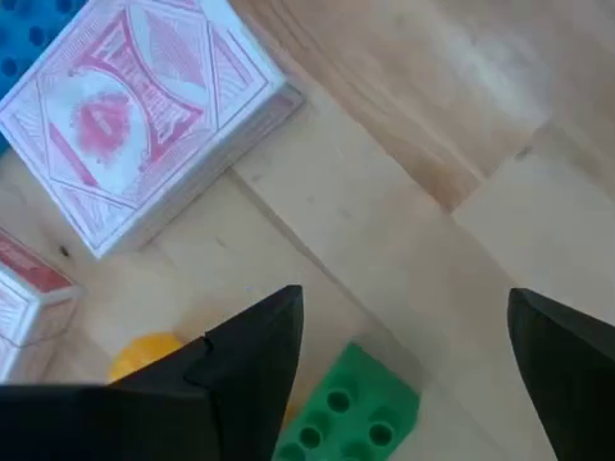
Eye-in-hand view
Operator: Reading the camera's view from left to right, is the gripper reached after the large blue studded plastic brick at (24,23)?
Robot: Yes
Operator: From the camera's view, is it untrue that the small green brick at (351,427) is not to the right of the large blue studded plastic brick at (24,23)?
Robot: Yes
